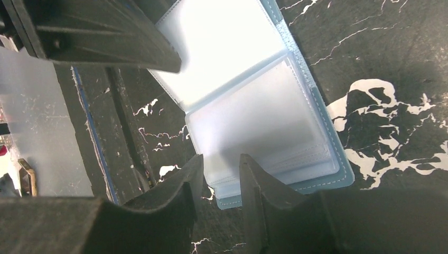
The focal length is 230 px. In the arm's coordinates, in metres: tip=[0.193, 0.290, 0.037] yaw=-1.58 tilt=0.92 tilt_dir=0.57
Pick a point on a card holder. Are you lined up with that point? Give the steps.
Card holder: pixel (243, 90)
Going straight down, the gripper lands at: (237, 152)
Error right in the picture ≈ 0.004 m
Error up in the picture ≈ 0.044 m
Picture right, in the arm's axes = (cos(yaw), sin(yaw)) = (cos(-1.58), sin(-1.58)) = (-0.009, -1.000)
Picture up, in the arm's axes = (-sin(yaw), cos(yaw)) = (1.000, -0.009)
Move = error right * picture right + error up * picture up = 0.004 * (-0.009, -1.000) + 0.044 * (1.000, -0.009) = (0.044, -0.004) m
Target = tip + move = (0.193, 0.290) + (0.044, -0.004) = (0.237, 0.286) m
Distance to move = sqrt(0.044^2 + (-0.004)^2) = 0.044 m
Lined up (within 0.02 m)? 0.044 >= 0.02, so no
